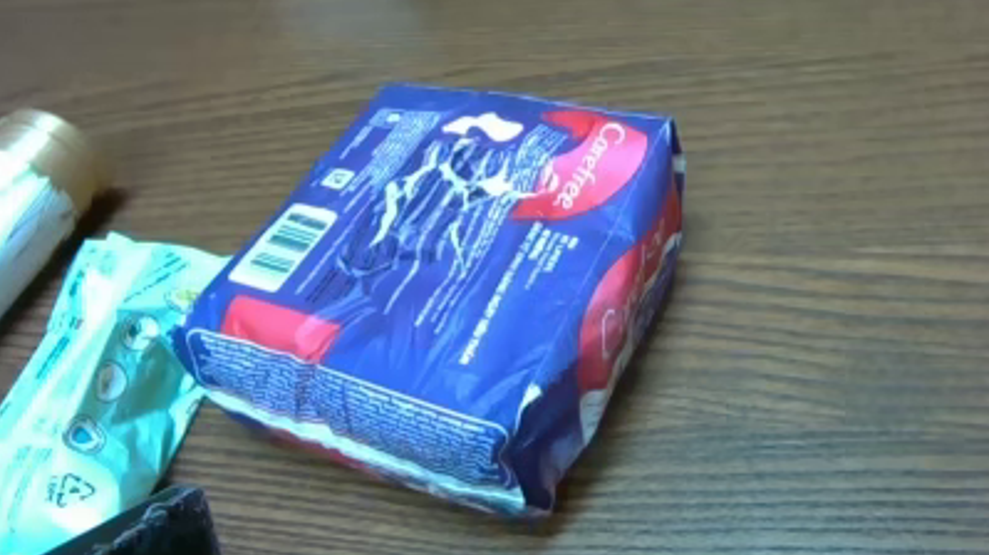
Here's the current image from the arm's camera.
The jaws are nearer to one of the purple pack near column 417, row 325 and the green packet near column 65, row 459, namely the purple pack.
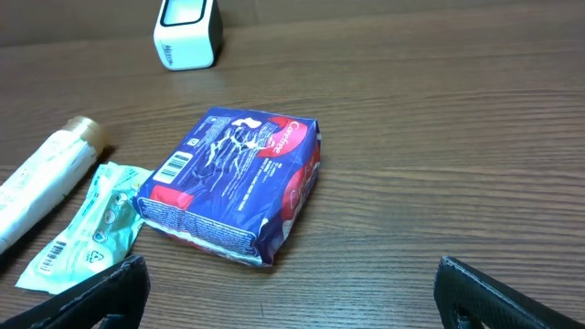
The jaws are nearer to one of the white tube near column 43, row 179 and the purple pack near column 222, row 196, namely the purple pack.
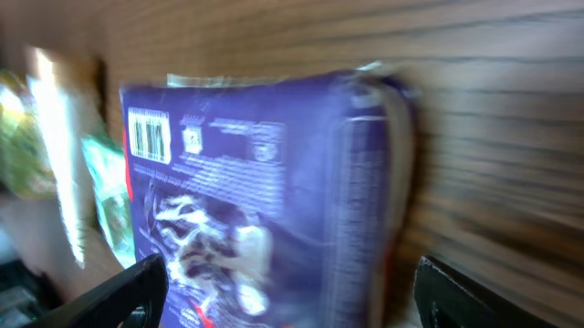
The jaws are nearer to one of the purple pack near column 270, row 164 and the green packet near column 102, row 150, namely the purple pack.
